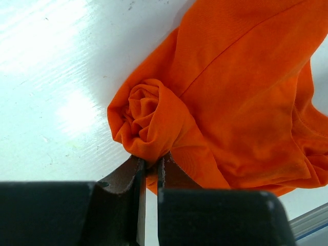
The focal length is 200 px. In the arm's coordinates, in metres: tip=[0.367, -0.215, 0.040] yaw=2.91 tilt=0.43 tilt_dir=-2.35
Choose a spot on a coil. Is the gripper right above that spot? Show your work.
Coil: at (143, 110)
Spot straight below the gripper: (149, 131)
Error right in the picture ≈ -0.007 m
Error up in the picture ≈ 0.031 m
Picture right, in the arm's axes = (cos(yaw), sin(yaw)) = (cos(2.91), sin(2.91)) = (-0.973, 0.230)
Picture up, in the arm's axes = (-sin(yaw), cos(yaw)) = (-0.230, -0.973)
Move = error right × picture right + error up × picture up = -0.007 × (-0.973, 0.230) + 0.031 × (-0.230, -0.973) = (0.000, -0.032) m
New position = tip + move = (0.367, -0.215) + (0.000, -0.032) = (0.367, -0.247) m
Length of the move = √(0.000² + (-0.032)²) = 0.032 m
Lined up (within 0.02 m)? 0.032 ≥ 0.02, so no
